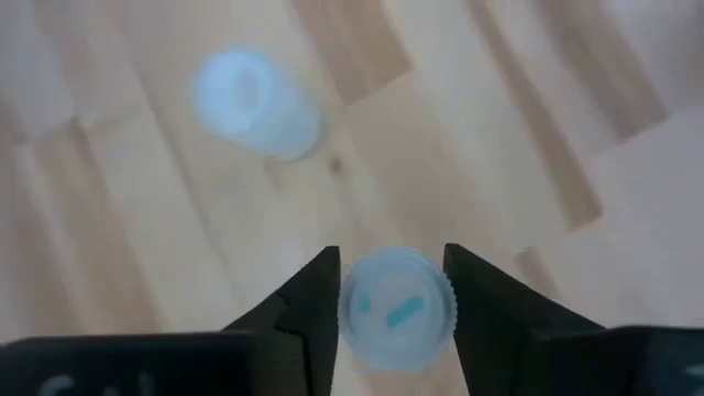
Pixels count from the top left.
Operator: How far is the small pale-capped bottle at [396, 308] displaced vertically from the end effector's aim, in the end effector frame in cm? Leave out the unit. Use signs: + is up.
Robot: -0.2
